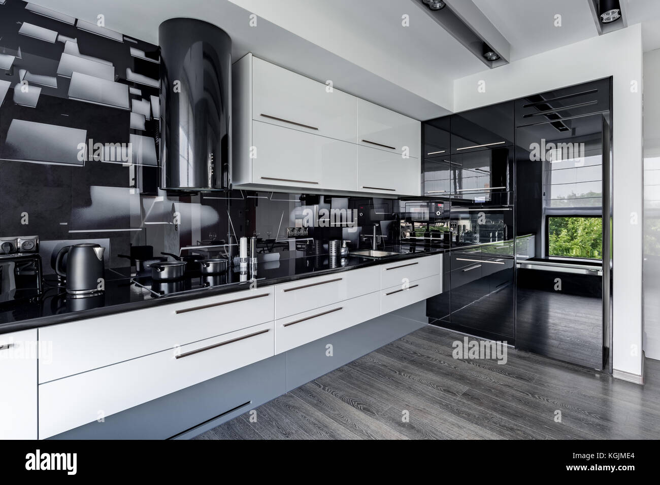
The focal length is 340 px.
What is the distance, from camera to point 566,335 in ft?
9.30

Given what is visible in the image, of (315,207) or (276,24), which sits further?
(315,207)

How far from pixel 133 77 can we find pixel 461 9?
2081 mm

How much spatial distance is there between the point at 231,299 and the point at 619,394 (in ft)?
8.91

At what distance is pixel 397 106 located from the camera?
3328 millimetres

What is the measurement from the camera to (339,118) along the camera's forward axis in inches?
111

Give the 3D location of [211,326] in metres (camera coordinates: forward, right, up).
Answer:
(1.78, -0.62, -0.44)

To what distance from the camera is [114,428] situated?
63.8 inches

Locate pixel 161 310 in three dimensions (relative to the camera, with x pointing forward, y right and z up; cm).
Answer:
(158, -78, -32)

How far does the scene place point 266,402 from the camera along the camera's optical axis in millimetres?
2262

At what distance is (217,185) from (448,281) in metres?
2.70

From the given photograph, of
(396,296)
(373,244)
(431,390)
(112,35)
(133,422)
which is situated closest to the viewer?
(133,422)

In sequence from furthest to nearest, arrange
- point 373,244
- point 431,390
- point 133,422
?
point 373,244 → point 431,390 → point 133,422

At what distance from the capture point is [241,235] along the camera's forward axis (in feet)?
8.47

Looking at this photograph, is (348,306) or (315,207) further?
(315,207)

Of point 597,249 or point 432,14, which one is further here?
point 597,249

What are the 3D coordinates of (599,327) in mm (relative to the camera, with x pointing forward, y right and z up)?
(2688, 2144, -676)

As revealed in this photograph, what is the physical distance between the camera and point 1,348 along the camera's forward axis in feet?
3.87

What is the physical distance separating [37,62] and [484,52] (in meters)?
2.94

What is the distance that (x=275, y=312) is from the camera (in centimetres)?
209

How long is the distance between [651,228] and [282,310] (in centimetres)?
323

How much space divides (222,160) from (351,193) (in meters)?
1.46

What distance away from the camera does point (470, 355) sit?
3.07 m
